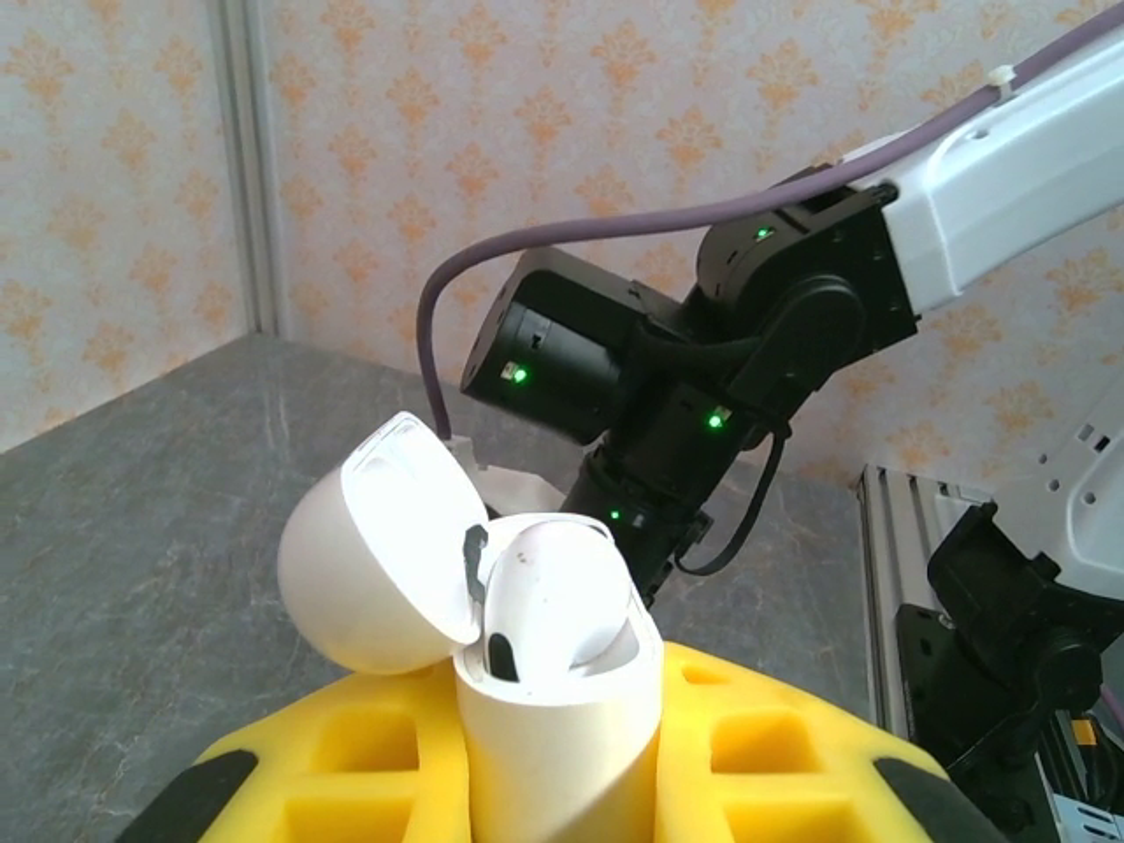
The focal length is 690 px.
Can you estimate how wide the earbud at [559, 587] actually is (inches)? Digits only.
0.6

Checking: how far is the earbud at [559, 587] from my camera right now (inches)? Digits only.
2.9

